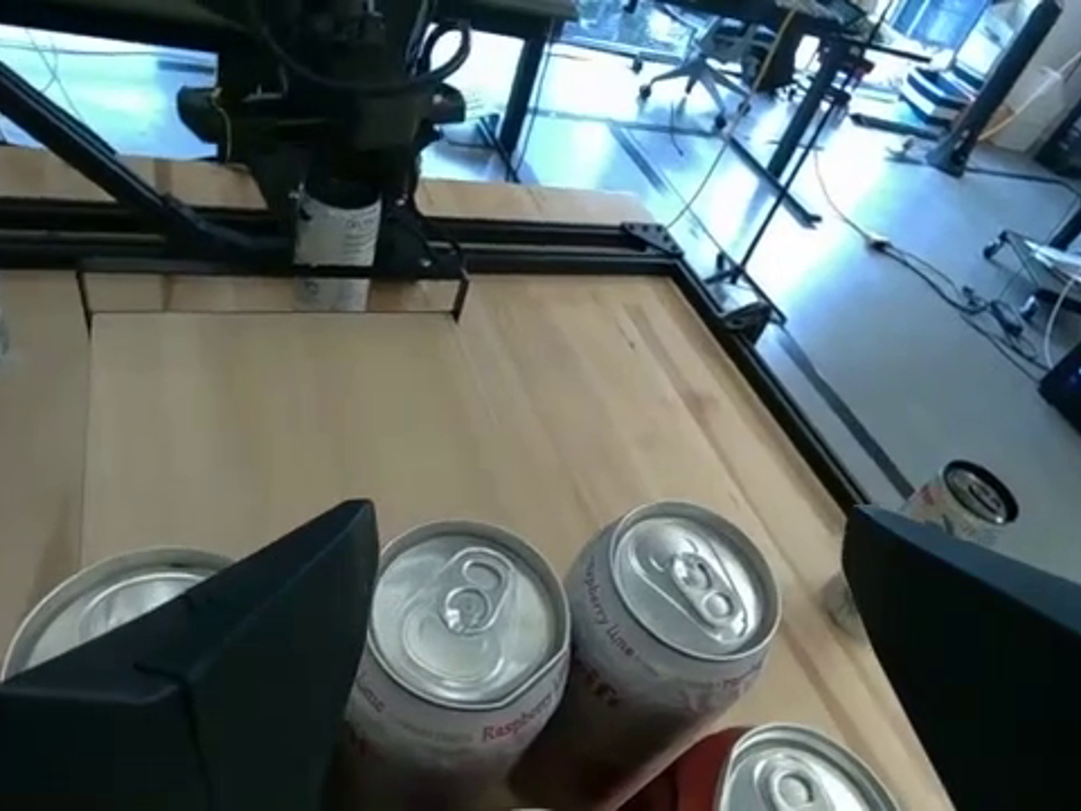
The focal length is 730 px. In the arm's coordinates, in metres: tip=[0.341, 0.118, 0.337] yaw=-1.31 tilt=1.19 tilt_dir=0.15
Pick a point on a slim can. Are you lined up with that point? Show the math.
Slim can: at (465, 661)
Spot straight below the gripper: (496, 782)
Gap right in the image ≈ -0.012 m
Gap up in the image ≈ 0.021 m
Image right, in the arm's axes = (cos(yaw), sin(yaw)) = (cos(-1.31), sin(-1.31)) = (0.258, -0.966)
Image up, in the arm's axes = (-sin(yaw), cos(yaw)) = (0.966, 0.258)
Move = gap right · image right + gap up · image up = -0.012 · (0.258, -0.966) + 0.021 · (0.966, 0.258) = (0.017, 0.017) m
New position = tip + move = (0.341, 0.118) + (0.017, 0.017) = (0.358, 0.135) m
Length of the move = √(0.017² + 0.017²) = 0.024 m
Lined up (within 0.02 m)? 0.024 ≥ 0.02, so no
